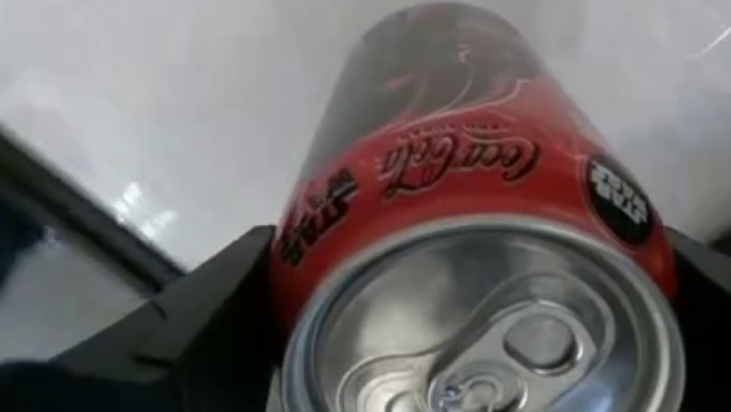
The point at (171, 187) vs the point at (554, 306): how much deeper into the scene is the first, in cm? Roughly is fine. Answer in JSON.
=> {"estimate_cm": 14}
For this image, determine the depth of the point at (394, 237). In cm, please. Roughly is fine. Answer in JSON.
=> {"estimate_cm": 7}
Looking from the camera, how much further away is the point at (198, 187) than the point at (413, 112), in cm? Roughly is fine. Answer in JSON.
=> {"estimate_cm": 13}
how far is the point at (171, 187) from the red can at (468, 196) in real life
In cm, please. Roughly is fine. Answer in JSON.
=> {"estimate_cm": 17}
